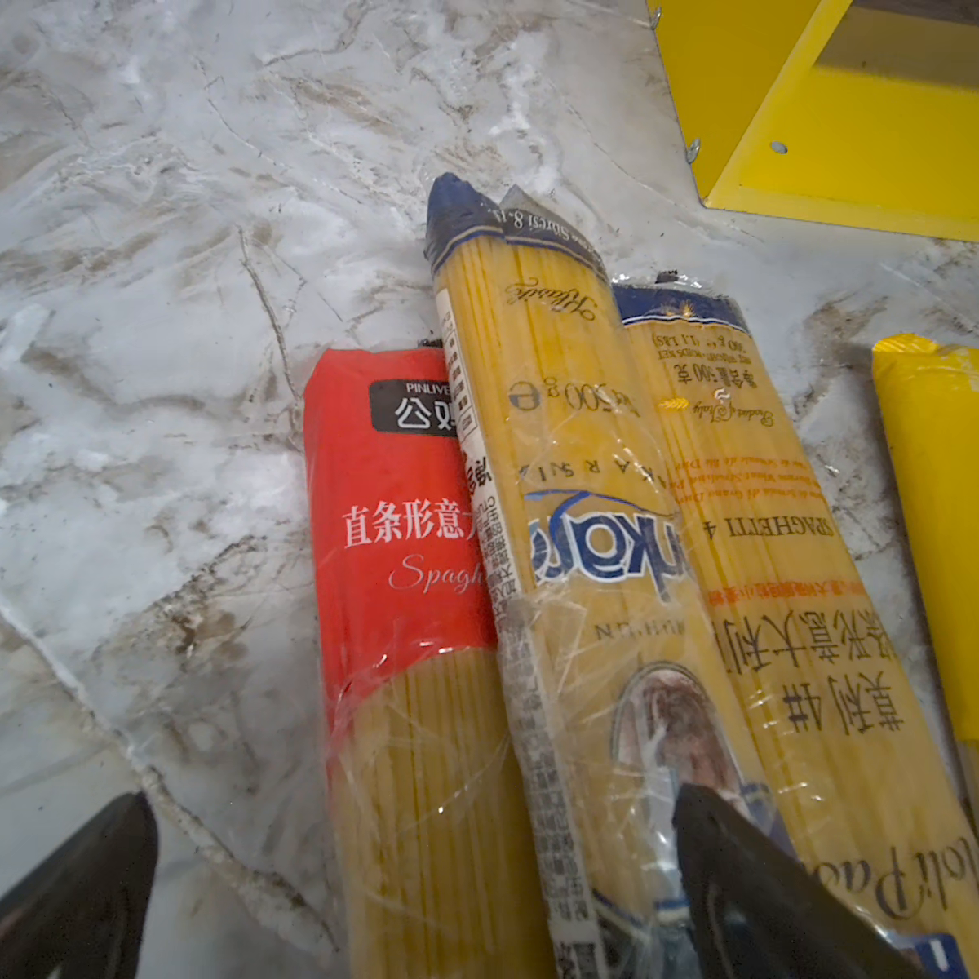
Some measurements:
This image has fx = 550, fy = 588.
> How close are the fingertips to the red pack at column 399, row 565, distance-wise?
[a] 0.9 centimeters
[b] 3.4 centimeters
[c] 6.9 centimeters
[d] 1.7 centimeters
[c]
